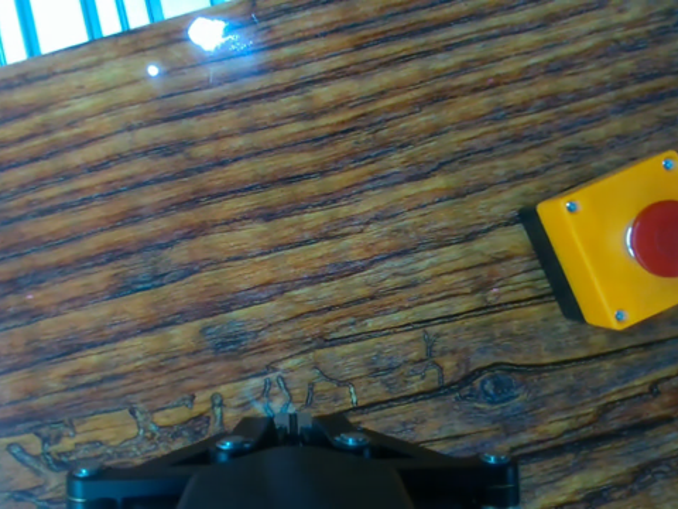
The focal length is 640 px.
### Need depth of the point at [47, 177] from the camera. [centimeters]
around 38.6 centimeters

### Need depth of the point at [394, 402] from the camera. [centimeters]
around 40.4 centimeters

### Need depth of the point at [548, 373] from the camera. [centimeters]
around 41.3 centimeters

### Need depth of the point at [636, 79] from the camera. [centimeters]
around 41.9 centimeters

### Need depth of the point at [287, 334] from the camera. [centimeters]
around 39.9 centimeters

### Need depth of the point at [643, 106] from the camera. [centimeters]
around 42.0 centimeters

